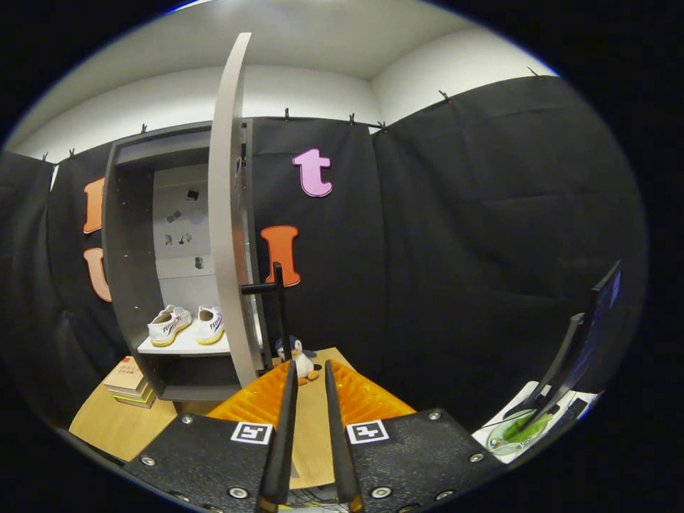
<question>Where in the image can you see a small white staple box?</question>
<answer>There isn't a small white staple box in this view.</answer>
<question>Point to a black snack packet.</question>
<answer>The camera can't see the black snack packet from here.</answer>
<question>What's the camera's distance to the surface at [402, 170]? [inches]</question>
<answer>About 41.0 in.</answer>
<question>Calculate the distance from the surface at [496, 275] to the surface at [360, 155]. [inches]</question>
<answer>About 34.9 in.</answer>
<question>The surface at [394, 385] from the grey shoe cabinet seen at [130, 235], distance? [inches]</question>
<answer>About 56.9 in.</answer>
